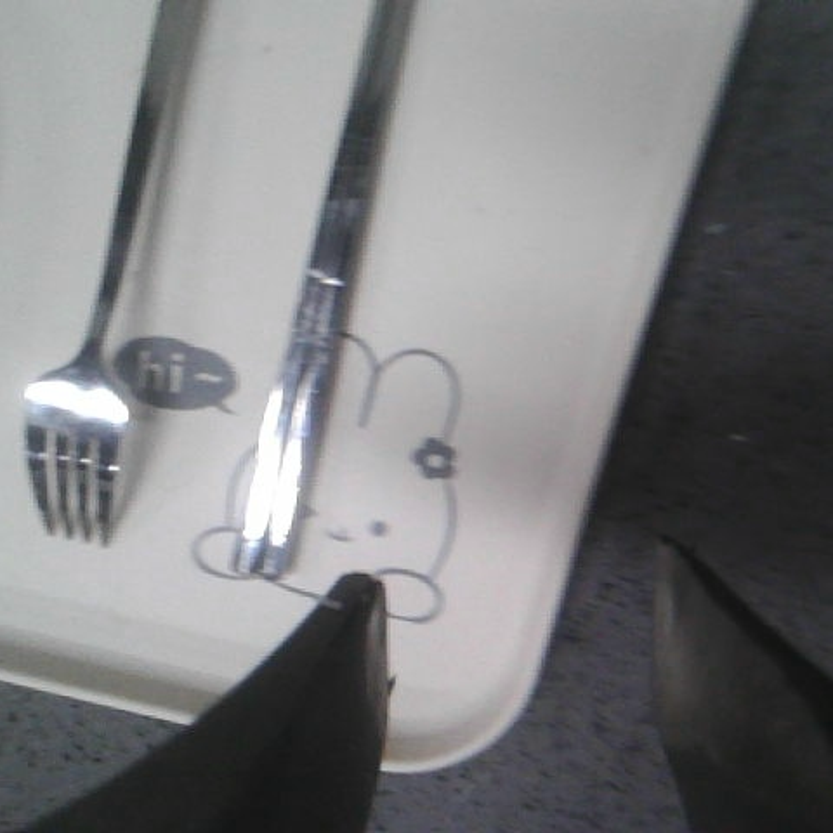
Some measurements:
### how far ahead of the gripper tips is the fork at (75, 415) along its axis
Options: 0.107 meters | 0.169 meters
0.107 meters

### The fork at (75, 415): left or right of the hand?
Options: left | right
left

